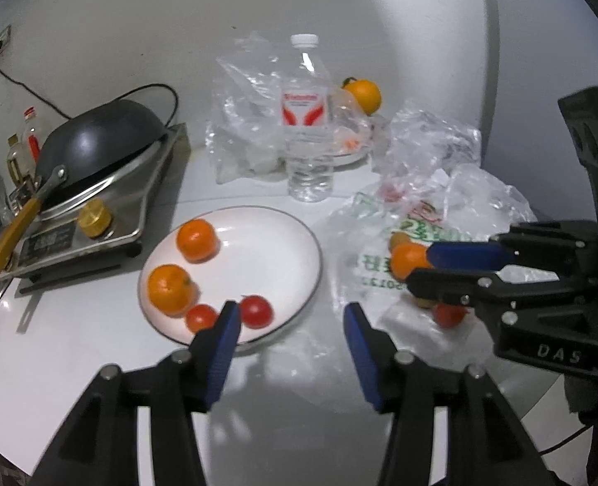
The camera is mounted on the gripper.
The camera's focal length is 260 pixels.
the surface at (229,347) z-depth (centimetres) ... 9.7
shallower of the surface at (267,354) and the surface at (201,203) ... surface at (267,354)
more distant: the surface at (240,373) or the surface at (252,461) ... surface at (240,373)
